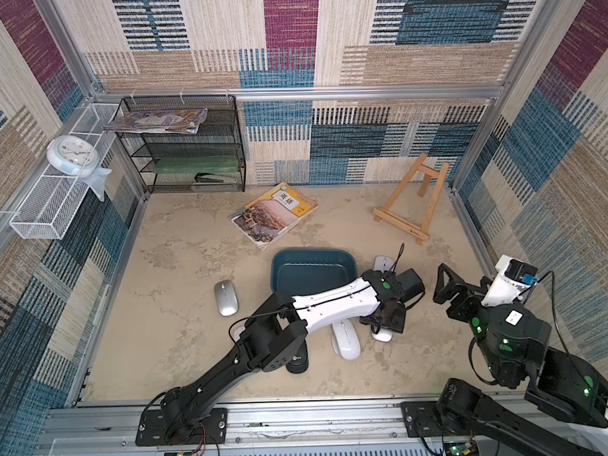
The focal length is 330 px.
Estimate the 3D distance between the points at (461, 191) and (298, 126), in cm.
67.4
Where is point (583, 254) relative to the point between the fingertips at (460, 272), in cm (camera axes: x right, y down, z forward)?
32.1, -2.5, 8.7
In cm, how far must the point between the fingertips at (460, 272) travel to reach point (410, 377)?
33.5
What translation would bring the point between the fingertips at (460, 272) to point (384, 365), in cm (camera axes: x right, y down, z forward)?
-9.6, 26.6, 18.7
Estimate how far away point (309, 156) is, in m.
1.160
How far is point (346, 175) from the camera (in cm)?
123.6
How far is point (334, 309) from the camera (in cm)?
60.3
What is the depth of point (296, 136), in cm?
110.6
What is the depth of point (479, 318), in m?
0.542
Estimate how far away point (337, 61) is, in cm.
89.8
